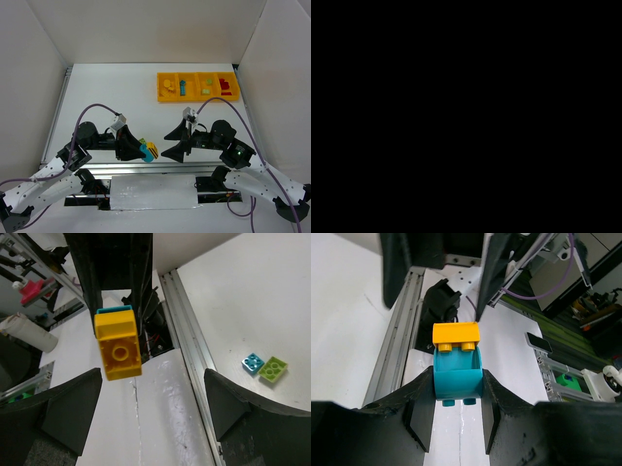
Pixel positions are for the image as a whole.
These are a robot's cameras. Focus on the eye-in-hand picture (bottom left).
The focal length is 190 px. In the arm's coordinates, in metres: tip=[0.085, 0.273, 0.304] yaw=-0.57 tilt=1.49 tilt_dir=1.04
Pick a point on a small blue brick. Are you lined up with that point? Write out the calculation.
Small blue brick: pixel (253, 363)
Spot straight below the gripper: (225, 436)
Error right in the image ~ 0.084 m
Error up in the image ~ 0.129 m
Image right, in the arm's axes = (cos(yaw), sin(yaw)) = (cos(-0.57), sin(-0.57)) = (0.842, -0.540)
Image up, in the arm's axes = (-sin(yaw), cos(yaw)) = (0.540, 0.842)
Move = error right * image right + error up * image up = 0.084 * (0.842, -0.540) + 0.129 * (0.540, 0.842) = (0.140, 0.063) m
Target = tip + move = (0.085, 0.273) + (0.140, 0.063) = (0.225, 0.336) m
Length of the move = sqrt(0.140**2 + 0.063**2) = 0.154 m
Lined up (within 0.02 m)? 0.154 >= 0.02, so no
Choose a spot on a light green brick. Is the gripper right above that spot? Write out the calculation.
Light green brick: pixel (272, 368)
Spot straight below the gripper: (225, 436)
Error right in the image ~ 0.114 m
Error up in the image ~ 0.108 m
Image right, in the arm's axes = (cos(yaw), sin(yaw)) = (cos(-0.57), sin(-0.57)) = (0.842, -0.540)
Image up, in the arm's axes = (-sin(yaw), cos(yaw)) = (0.540, 0.842)
Move = error right * image right + error up * image up = 0.114 * (0.842, -0.540) + 0.108 * (0.540, 0.842) = (0.154, 0.029) m
Target = tip + move = (0.085, 0.273) + (0.154, 0.029) = (0.239, 0.302) m
Length of the move = sqrt(0.154**2 + 0.029**2) = 0.157 m
Lined up (within 0.02 m)? 0.157 >= 0.02, so no
